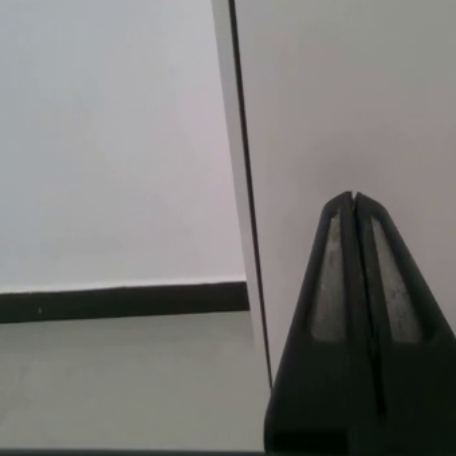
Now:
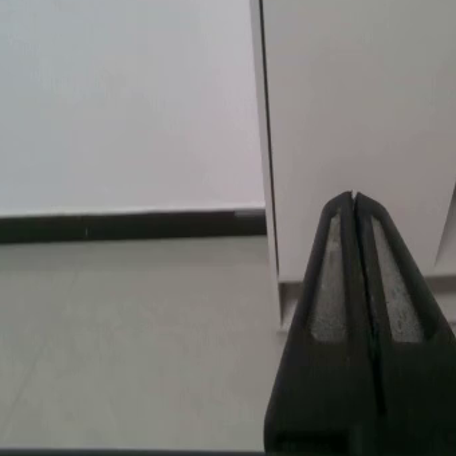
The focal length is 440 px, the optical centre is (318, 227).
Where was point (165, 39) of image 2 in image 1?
[121, 91]
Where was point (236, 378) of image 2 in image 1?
out of view
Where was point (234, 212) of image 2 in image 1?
[217, 287]
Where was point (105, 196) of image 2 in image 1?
[59, 271]
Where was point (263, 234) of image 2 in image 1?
[254, 309]
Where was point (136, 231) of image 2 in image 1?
[99, 309]
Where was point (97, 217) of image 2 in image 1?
[51, 296]
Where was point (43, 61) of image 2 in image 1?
out of view
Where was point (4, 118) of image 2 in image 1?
out of view
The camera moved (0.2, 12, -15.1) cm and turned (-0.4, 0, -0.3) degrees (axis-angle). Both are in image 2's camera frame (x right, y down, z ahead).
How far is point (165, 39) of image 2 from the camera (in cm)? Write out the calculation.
In image 1: (121, 91)
Lens distortion: small
Without the rotation = (121, 91) rotated by (0.4, 0, 0.3) degrees = (121, 87)
Shift in y = 87 - 39 = 48 px
Pixels from centre = 87 - 227 = -140 px
Depth = (focal length * move down - pixels from centre * move ahead) / shift = (440 * 12 - (-140) * (-15.1)) / 48 = (5280 - 2114) / 48 = 3166 / 48 = 66.0 cm
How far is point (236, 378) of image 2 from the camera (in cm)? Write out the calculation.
In image 1: out of view, so can't triangulate
Estimated depth: about 67.1 cm
